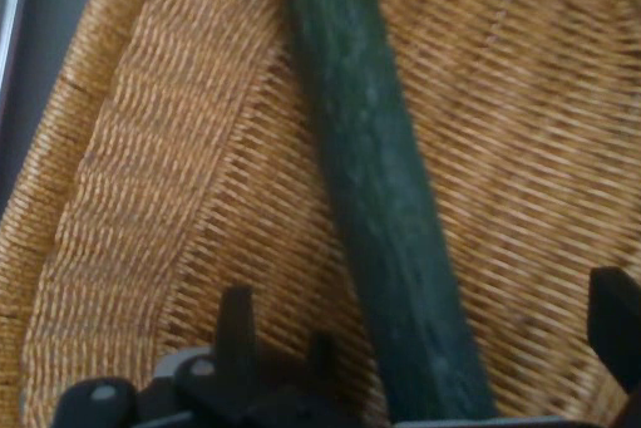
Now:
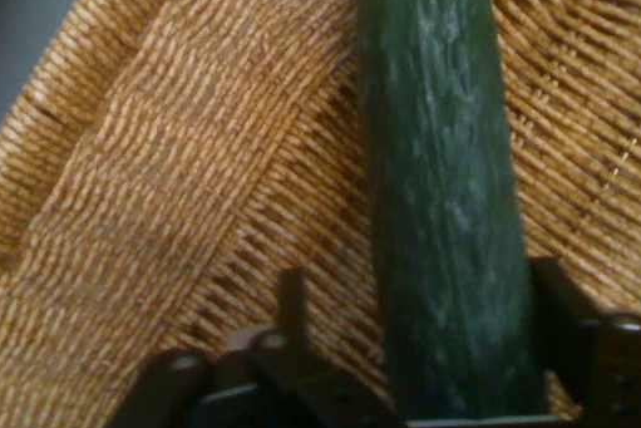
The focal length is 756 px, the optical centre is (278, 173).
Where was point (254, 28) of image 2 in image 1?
[213, 12]
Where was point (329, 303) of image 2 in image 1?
[295, 199]
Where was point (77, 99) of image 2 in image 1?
[96, 78]
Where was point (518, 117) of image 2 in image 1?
[406, 46]
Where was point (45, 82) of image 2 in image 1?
[73, 68]
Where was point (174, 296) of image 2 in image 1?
[187, 211]
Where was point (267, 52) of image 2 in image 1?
[226, 28]
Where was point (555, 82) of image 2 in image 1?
[428, 17]
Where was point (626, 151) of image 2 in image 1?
[481, 56]
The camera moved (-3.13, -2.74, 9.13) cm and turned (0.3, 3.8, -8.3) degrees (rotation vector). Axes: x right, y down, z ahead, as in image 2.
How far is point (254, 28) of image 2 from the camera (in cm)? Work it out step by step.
Same point in image 1: (213, 12)
Lens distortion: small
Without the rotation = (213, 12) rotated by (-0.3, -3.8, 8.3) degrees = (186, 4)
Shift in x = 186 - 254 = -68 px
Pixels from centre = 186 - 278 = -92 px
Depth = (focal length · move right - pixels from centre · move ahead) / shift = (756 · (-3.13) - (-92) · 9.13) / (-68) = (-2366.28 - (-839.96)) / (-68) = -1526.32 / (-68) = 22.4 cm
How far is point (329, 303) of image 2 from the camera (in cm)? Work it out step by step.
Same point in image 1: (295, 199)
Lens distortion: small
Without the rotation = (295, 199) rotated by (-0.3, -3.8, 8.3) degrees = (241, 202)
Shift in y = 202 - 303 = -101 px
Pixels from centre = 202 - 173 = 29 px
Depth = (focal length · move down - pixels from centre · move ahead) / shift = (756 · (-2.74) - 29 · 9.13) / (-101) = (-2071.44 - 264.77) / (-101) = -2336.21 / (-101) = 23.1 cm
